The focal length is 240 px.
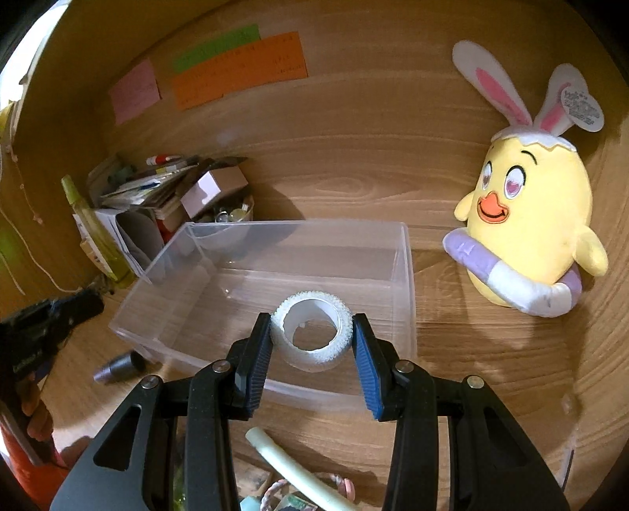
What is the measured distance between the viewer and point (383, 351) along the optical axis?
8.9cm

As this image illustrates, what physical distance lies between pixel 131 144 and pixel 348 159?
0.415 meters

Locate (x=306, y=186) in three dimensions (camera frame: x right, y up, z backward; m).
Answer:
(-0.004, 0.104, -0.329)

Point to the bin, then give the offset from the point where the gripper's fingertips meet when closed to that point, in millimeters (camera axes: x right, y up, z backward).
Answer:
[299,236], offset (-12, 61, -119)

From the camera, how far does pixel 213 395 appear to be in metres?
0.061

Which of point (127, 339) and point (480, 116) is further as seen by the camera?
point (480, 116)

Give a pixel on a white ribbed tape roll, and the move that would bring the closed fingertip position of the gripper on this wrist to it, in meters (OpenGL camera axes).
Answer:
[315,356], offset (0.001, -0.008, 0.024)

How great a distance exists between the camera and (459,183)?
0.259 meters

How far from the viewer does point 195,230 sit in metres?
0.279

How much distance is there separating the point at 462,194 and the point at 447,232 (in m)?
0.061

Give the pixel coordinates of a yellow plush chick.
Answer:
[527, 220]

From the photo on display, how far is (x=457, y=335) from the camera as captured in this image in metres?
0.194

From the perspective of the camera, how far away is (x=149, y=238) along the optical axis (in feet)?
0.970

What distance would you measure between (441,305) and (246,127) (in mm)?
325

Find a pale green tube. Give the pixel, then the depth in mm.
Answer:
(283, 460), 128 mm

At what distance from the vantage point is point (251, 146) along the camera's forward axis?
306mm

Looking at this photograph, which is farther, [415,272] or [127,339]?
[415,272]

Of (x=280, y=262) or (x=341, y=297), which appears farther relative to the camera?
(x=280, y=262)

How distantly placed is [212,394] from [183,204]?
31.1 centimetres

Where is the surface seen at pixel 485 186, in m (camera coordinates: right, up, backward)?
(0.168, 0.071, -0.179)

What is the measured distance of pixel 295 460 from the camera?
0.141 m
